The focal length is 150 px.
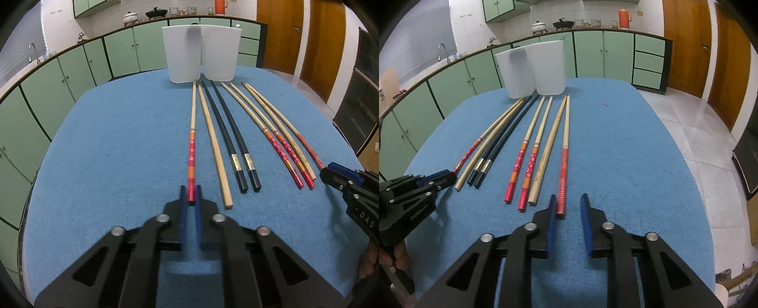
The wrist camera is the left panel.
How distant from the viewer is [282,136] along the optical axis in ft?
0.531

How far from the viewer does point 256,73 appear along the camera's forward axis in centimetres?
32.2

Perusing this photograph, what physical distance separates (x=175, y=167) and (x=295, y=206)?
5.05 inches

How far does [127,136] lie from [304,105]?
13.31 inches

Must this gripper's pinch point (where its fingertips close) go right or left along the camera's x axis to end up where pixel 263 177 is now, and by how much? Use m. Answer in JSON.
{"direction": "right", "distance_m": 0.073}

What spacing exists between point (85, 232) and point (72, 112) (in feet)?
0.979

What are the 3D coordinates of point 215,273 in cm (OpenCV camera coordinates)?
(1.9, 8.9, 8.1)

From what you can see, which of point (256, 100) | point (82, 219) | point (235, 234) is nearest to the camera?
point (235, 234)

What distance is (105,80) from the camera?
1.613m

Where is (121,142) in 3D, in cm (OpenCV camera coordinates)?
(-8.9, -1.7, 17.3)

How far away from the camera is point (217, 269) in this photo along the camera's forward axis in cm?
8.3

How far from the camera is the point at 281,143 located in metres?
0.158

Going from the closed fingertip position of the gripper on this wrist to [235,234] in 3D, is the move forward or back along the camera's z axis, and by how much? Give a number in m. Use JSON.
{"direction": "back", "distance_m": 0.067}

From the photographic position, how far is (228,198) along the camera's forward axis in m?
0.116

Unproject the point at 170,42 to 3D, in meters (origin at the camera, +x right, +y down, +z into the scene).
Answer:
(-0.036, -0.201, 0.201)

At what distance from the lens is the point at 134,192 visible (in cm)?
12.9

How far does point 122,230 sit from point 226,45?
0.306 m

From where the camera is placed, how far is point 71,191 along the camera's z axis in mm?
128

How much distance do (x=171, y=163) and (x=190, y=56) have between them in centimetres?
21.0

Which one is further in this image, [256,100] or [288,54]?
[288,54]

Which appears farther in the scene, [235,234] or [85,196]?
[85,196]

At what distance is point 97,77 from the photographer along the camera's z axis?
1.411 m

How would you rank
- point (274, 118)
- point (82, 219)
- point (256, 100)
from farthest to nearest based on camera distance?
point (256, 100), point (274, 118), point (82, 219)

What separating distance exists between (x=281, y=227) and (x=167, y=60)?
307 millimetres

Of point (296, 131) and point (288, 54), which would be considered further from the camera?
point (288, 54)

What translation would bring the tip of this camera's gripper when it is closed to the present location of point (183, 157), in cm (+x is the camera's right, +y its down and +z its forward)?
(-0.7, -3.2, 2.2)

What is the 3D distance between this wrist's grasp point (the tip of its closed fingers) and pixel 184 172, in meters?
0.021
